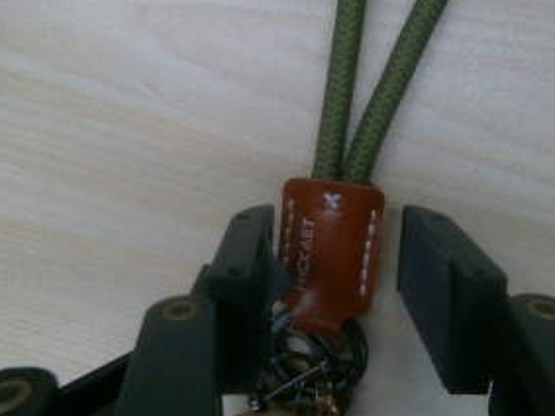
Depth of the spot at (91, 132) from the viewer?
12.6 centimetres

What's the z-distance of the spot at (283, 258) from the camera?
10.8 centimetres

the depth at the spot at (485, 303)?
6.8 centimetres

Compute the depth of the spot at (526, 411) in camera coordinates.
5.9 centimetres

